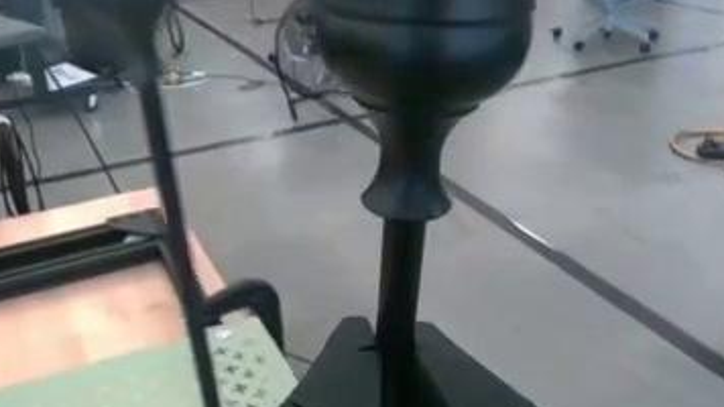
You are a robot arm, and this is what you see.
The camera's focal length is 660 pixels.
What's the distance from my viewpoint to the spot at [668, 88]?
Maybe 345.0 centimetres.
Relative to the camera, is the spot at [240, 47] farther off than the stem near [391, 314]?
yes
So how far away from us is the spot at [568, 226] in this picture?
228.8 centimetres or so.
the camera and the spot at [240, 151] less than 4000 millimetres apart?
yes
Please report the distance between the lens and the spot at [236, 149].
The spot at [236, 149] sits about 279.7 centimetres away.
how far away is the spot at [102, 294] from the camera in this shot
The spot at [102, 294] sits about 61.4 centimetres away.
